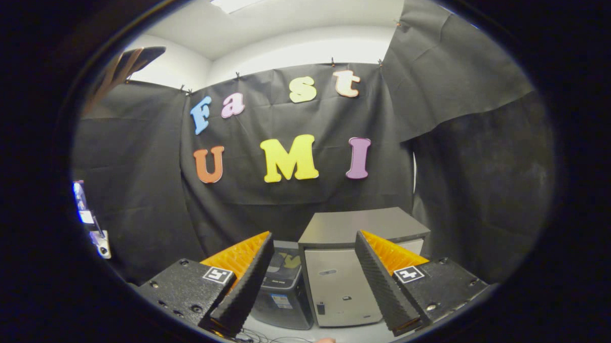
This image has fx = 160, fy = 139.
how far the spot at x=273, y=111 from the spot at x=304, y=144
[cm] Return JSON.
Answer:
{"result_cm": 36.3}
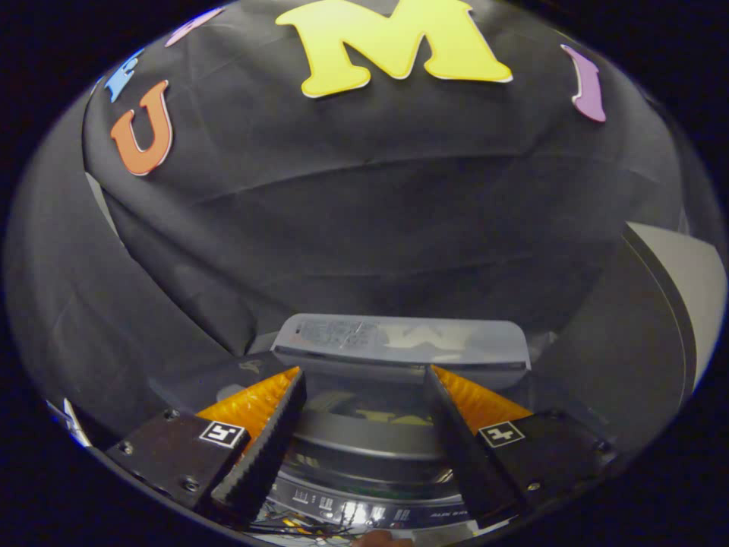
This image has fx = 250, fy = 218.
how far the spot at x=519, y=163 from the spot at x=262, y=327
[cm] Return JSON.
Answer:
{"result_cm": 107.2}
